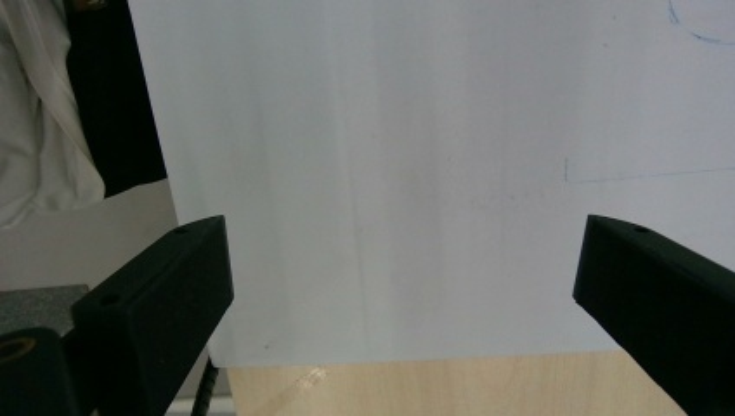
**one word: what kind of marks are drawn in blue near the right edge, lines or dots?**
lines

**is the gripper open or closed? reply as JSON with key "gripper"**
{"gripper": "open"}

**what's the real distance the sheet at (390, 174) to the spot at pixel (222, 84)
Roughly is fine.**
134 millimetres

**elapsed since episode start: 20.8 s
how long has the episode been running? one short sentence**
The episode has been running for 20.8 s.

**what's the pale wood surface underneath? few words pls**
the large white sheet

